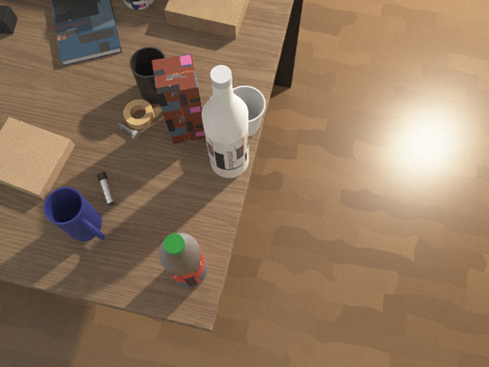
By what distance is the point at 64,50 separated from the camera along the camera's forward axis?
3.503 ft

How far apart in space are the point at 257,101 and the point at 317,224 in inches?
27.80

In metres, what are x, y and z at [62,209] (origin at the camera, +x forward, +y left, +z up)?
(0.902, 0.329, -0.046)

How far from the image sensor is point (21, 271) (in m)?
0.912

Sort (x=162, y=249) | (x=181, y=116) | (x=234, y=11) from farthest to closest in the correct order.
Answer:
(x=234, y=11), (x=181, y=116), (x=162, y=249)

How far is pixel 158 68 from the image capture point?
0.843m

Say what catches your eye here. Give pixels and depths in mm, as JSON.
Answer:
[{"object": "bottle", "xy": [225, 126], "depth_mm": 788}]

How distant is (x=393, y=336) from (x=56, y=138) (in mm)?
1076

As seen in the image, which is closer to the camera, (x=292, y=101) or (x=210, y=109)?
(x=210, y=109)

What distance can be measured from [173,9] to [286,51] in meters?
0.582

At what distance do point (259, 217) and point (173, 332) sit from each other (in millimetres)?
434

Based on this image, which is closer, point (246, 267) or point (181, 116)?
point (181, 116)

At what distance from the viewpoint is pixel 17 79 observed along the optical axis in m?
1.061

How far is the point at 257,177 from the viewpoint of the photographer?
163.9 cm

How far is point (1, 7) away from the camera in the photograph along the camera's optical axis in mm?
1076

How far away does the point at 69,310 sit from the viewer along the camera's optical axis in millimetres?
1493

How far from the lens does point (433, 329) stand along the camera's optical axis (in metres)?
1.460

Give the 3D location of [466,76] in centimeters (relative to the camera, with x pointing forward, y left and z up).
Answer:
(176.7, -78.5, 37.7)
